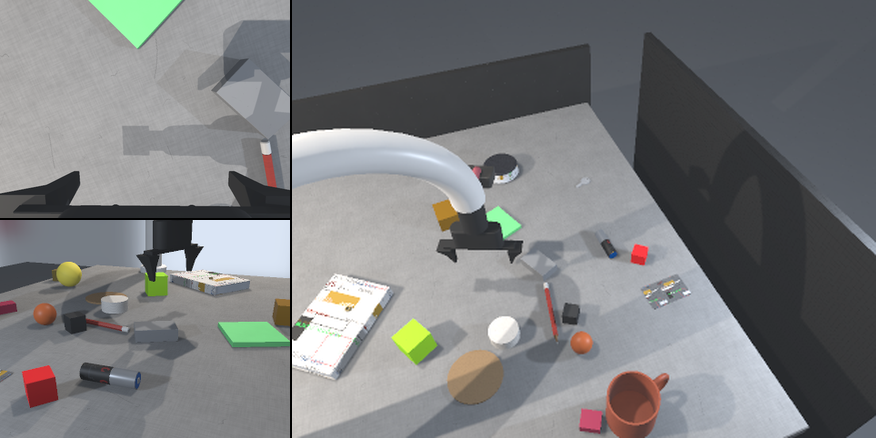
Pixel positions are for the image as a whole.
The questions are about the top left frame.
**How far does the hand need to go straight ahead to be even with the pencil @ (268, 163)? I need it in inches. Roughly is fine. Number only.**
3

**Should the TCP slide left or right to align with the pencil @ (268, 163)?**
right

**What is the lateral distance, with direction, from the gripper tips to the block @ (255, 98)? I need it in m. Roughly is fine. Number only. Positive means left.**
-0.09

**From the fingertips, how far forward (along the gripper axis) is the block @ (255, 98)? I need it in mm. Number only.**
56

